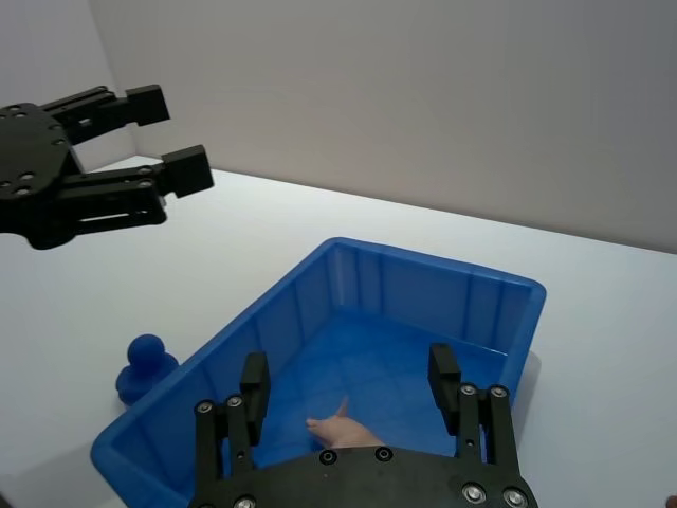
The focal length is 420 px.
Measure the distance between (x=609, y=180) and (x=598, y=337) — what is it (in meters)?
0.186

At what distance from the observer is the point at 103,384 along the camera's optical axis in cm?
34.0

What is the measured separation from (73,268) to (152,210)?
399 mm

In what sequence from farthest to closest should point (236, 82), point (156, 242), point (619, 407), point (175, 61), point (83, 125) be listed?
point (175, 61)
point (236, 82)
point (156, 242)
point (619, 407)
point (83, 125)

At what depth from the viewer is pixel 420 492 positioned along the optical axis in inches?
3.72

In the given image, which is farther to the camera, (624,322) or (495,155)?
(495,155)

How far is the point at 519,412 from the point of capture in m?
0.286

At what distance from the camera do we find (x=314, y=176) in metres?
0.638

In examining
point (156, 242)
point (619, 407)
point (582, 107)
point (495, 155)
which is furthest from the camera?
point (156, 242)

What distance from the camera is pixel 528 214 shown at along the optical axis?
0.496 metres

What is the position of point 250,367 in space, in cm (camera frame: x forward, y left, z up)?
(15.6, 3.3, -4.2)

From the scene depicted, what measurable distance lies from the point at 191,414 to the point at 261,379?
126 millimetres

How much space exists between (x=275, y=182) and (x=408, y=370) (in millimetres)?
423

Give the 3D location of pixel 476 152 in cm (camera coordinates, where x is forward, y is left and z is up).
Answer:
(49.1, -16.5, 12.0)

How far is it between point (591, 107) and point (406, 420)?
35.2 cm

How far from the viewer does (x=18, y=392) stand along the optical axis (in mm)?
340

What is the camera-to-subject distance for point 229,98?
0.646 metres

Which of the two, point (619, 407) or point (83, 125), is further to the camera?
point (619, 407)

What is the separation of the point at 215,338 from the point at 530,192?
0.391 m

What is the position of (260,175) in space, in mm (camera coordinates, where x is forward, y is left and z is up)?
(691, 127, 131)

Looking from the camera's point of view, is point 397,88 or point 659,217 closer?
point 659,217

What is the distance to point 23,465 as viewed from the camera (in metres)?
0.283

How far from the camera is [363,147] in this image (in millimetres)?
568
